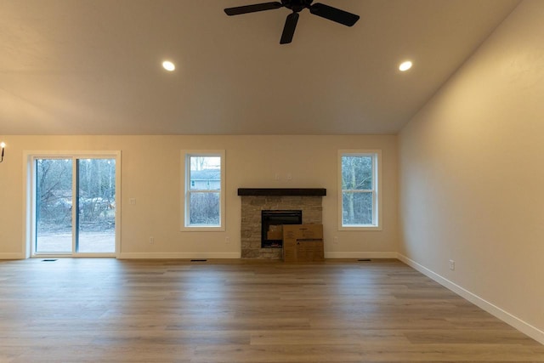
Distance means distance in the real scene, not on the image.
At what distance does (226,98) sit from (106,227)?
3422mm

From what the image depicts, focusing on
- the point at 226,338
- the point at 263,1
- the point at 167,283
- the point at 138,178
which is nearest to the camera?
the point at 226,338

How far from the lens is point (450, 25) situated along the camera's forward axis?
2979 millimetres

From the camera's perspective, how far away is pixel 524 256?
260 centimetres

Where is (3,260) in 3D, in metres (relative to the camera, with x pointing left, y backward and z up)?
(4.81, -5.05, -1.42)

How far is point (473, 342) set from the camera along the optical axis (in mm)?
2412

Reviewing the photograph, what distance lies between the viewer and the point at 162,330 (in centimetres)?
261

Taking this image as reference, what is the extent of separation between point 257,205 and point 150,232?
81.0 inches

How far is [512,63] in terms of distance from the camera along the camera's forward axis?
275cm

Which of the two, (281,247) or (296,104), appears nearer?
(296,104)

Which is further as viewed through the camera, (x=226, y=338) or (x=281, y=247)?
(x=281, y=247)

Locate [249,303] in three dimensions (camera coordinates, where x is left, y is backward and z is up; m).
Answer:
(0.26, -3.21, -1.39)

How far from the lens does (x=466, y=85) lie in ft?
11.1

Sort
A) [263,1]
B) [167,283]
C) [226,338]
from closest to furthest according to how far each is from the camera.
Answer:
1. [226,338]
2. [263,1]
3. [167,283]

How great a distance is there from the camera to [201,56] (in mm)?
3420

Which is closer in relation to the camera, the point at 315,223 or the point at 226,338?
the point at 226,338

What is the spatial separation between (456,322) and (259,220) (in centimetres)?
328

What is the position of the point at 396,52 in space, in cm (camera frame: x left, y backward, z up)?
(-148, -334, 153)

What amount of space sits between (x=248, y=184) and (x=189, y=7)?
10.1ft

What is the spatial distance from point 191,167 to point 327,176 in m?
2.61

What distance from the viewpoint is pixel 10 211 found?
203 inches

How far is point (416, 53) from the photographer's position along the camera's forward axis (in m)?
3.36

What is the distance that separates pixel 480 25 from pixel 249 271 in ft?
13.9
